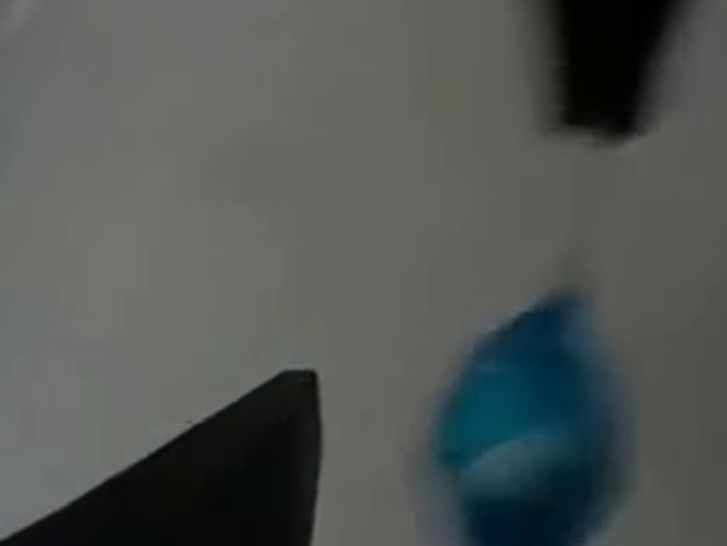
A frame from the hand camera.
(1) Is the surface at (374, 240) nearer the camera than the surface at (522, 355), or is it the reverse?
Solution: The surface at (522, 355).
(2) I'm trying to figure out if the surface at (227, 68) or the surface at (305, 291) is closer to the camera. Which?
Solution: The surface at (305, 291).
(3) Of the surface at (349, 82) and the surface at (586, 321), which is a longer way from the camera?
Solution: The surface at (349, 82).
